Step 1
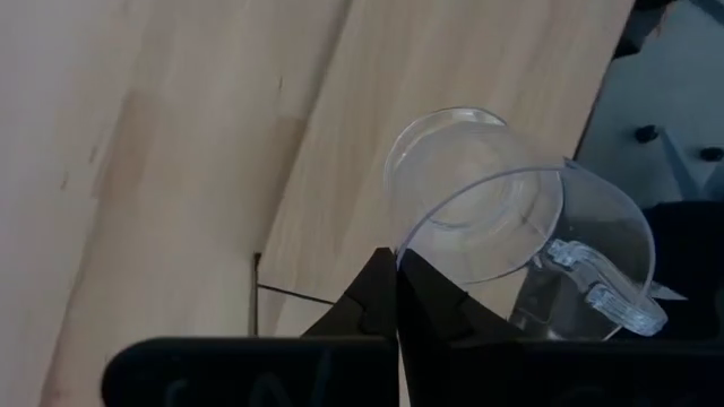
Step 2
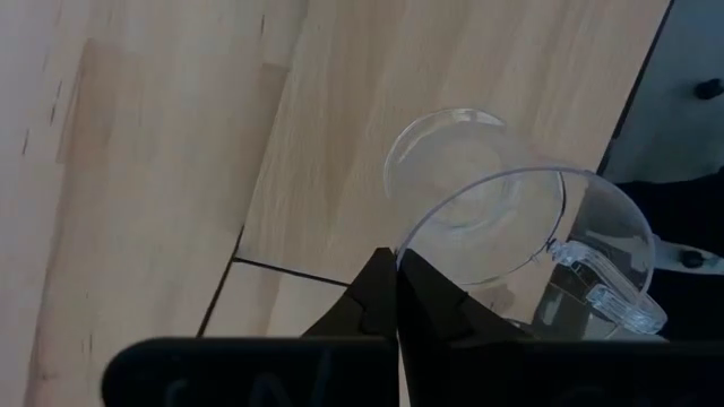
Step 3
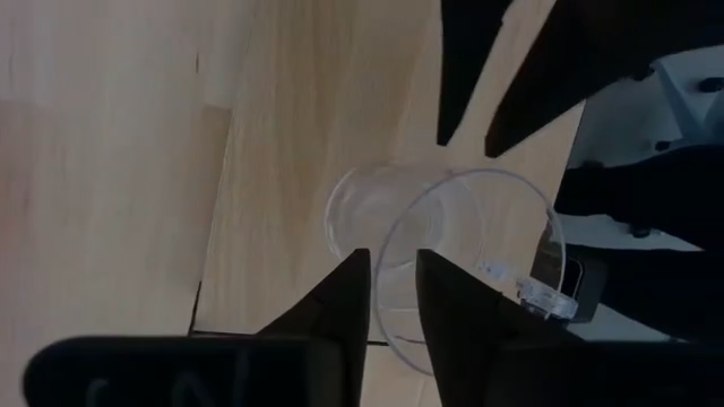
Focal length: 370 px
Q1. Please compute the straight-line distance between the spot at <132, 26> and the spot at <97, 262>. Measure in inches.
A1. 5.0

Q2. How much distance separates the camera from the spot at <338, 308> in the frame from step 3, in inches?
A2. 2.7

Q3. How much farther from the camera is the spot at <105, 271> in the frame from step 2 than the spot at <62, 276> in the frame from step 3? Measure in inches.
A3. 1.2

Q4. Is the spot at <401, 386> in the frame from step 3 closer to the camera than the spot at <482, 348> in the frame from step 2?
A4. no

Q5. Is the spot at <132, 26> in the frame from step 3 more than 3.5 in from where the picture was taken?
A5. yes

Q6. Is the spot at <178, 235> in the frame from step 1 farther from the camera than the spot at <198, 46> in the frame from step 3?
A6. yes

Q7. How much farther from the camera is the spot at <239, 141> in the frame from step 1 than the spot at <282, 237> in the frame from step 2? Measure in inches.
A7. 2.1

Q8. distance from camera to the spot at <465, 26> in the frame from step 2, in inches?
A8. 7.7

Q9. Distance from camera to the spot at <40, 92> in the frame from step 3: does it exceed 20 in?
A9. no

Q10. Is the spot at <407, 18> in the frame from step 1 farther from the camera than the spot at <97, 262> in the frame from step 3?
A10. yes

